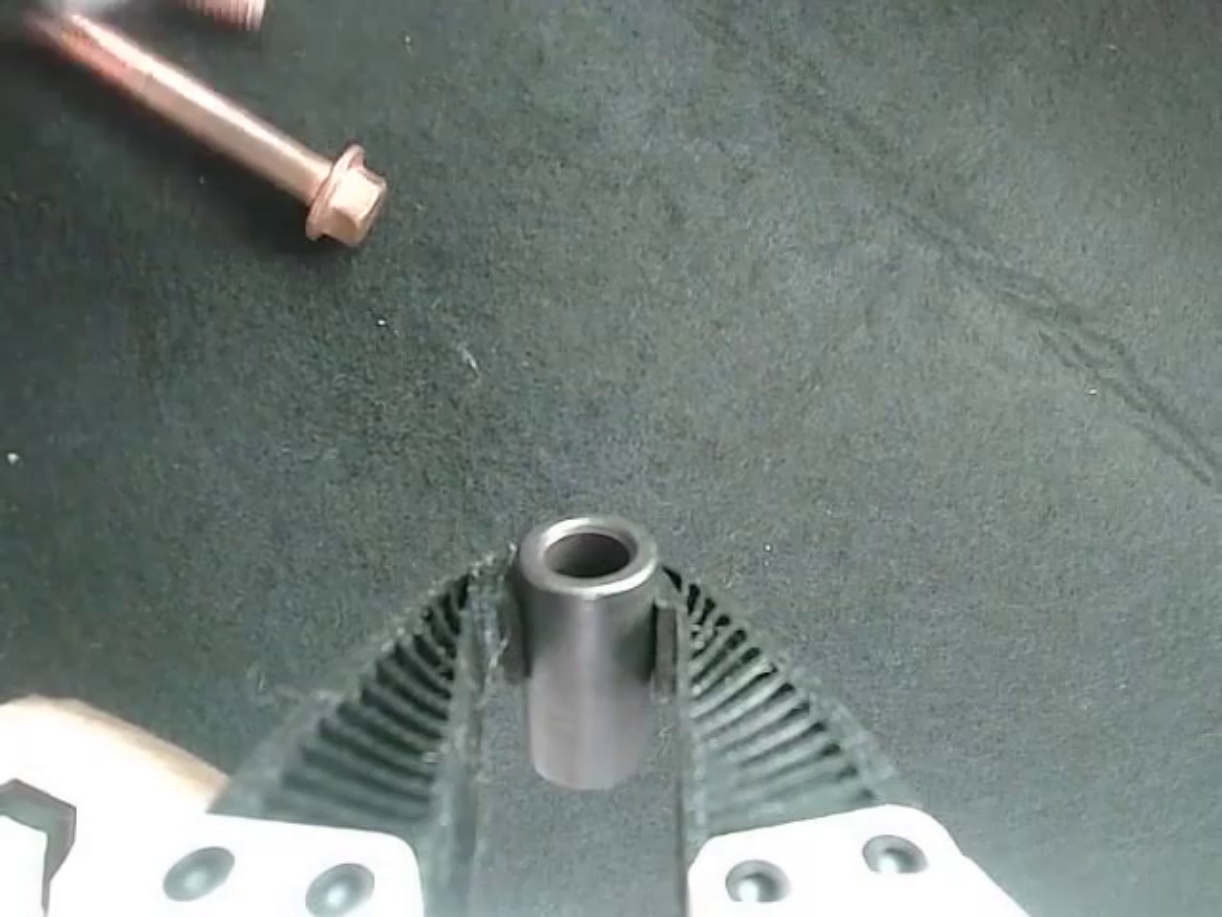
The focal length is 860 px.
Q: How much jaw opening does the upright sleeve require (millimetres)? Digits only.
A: 18
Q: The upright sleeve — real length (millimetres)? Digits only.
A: 41
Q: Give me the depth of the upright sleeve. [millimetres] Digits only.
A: 121
